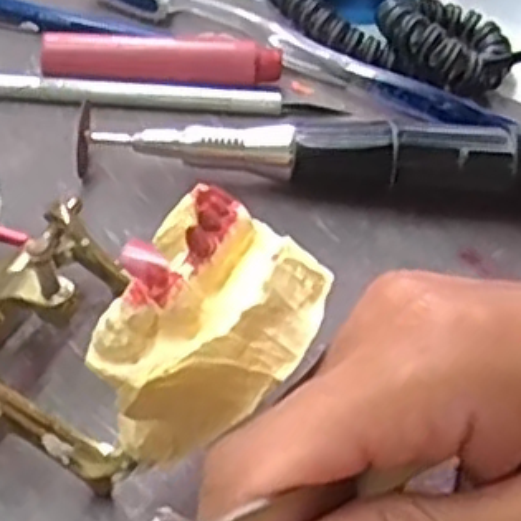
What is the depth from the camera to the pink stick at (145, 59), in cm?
34.0
